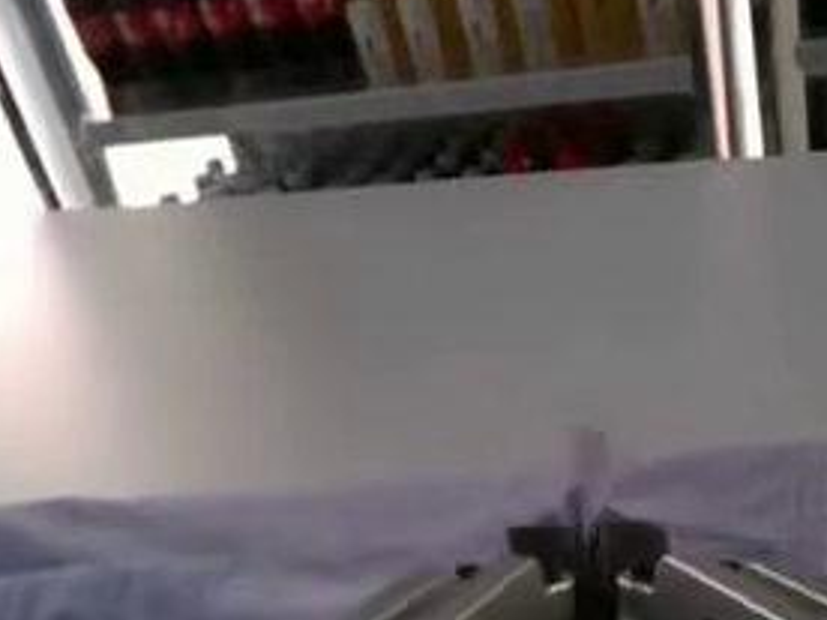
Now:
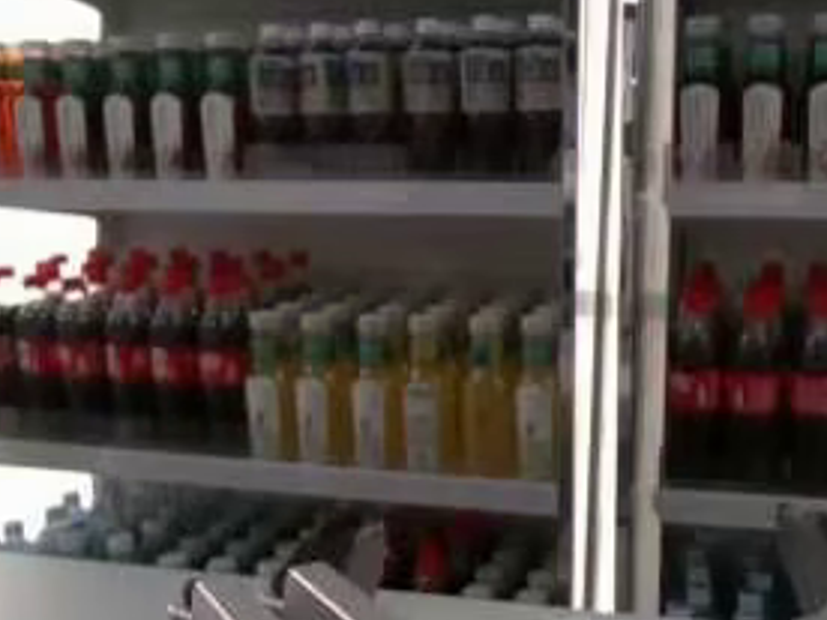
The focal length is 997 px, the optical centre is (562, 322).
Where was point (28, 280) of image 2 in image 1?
out of view
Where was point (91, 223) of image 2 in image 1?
out of view
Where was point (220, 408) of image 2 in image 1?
[327, 43]
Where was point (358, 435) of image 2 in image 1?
[471, 43]
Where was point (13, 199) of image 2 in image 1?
out of view
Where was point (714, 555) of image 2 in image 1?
out of view
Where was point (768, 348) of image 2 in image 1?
out of view
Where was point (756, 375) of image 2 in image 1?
out of view
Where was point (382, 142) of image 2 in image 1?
out of view
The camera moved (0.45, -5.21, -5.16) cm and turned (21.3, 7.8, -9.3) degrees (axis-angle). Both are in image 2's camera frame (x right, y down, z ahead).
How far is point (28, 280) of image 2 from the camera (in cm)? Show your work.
Same point in image 1: out of view, so can't triangulate
Depth ≈ 140.8 cm
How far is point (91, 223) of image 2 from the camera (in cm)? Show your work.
Same point in image 1: out of view, so can't triangulate
Depth ≈ 171.5 cm
